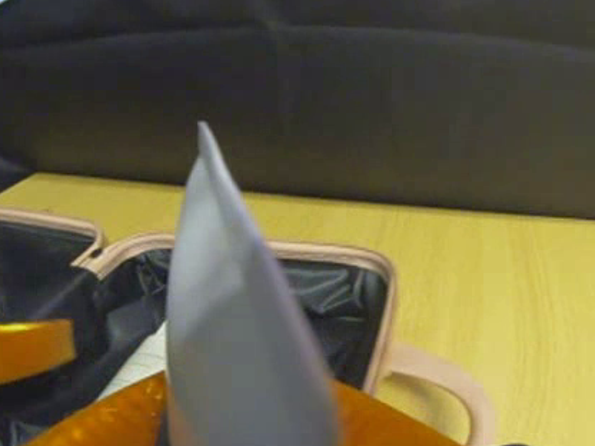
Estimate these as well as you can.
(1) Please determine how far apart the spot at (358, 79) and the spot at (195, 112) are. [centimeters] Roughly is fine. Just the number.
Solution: 16
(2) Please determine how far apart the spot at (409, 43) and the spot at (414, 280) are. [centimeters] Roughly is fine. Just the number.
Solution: 21
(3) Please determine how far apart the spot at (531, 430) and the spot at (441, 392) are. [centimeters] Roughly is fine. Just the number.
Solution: 8
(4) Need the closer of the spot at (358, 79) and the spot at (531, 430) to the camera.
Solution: spot at (531, 430)
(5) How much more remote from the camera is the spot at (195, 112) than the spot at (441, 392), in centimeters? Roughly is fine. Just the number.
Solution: 15
